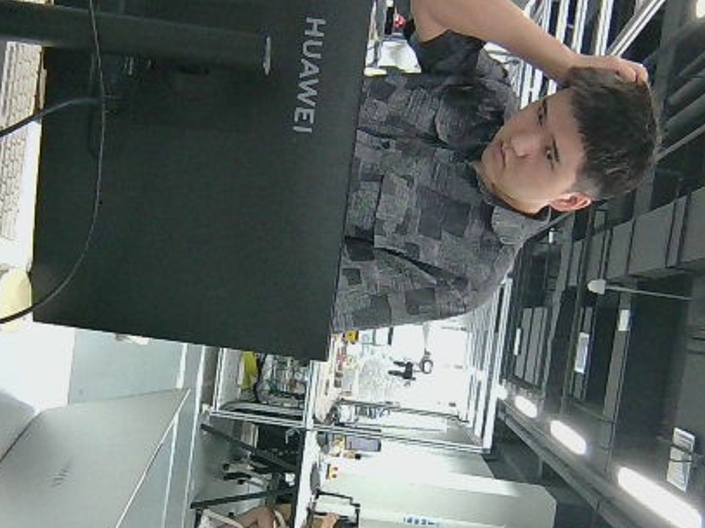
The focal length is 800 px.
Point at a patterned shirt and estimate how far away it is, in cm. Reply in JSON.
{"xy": [433, 243], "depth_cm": 110.7}
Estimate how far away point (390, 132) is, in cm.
113.1
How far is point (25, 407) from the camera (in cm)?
95.8
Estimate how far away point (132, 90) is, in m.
0.78
